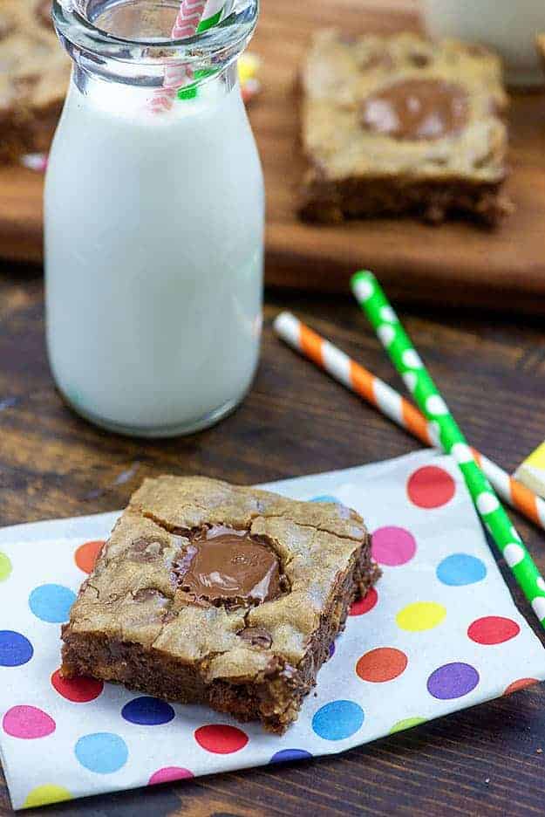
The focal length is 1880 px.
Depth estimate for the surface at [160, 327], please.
55.3 cm.

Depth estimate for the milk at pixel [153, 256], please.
53.7 cm.

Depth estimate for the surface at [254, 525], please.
51.3 cm.

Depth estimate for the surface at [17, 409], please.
59.5 cm.

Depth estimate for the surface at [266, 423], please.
59.6 cm.

